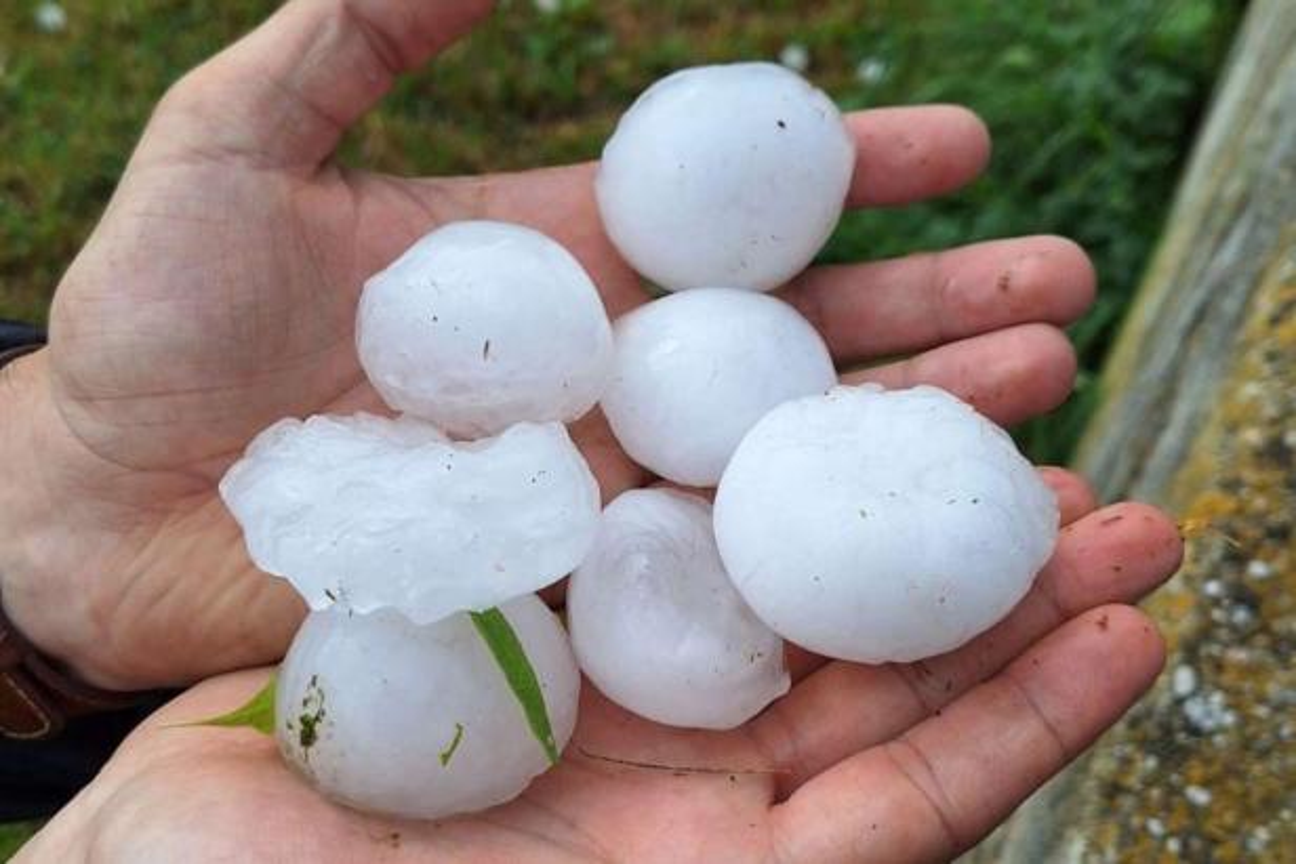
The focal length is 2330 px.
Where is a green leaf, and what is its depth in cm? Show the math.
Location: (518, 675)
Opposite edges: (487, 610), (556, 764)
Size in pixels = sqrt((556 - 487)^2 + (764 - 610)^2) = 169 px
True size: about 2.7 cm
Distance = focal length * true size / size in pixels = 2330 * 2.7 / 169 = 37.2 cm
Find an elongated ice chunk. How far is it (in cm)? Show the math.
Location: (411, 511)
Opposite edges: (226, 499), (596, 520)
Size in pixels = sqrt((596 - 226)^2 + (520 - 499)^2) = 371 px
True size: about 6.0 cm
Distance = focal length * true size / size in pixels = 2330 * 6.0 / 371 = 37.7 cm
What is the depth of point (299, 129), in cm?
43.5
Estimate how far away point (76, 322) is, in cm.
42.0
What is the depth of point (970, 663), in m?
0.393
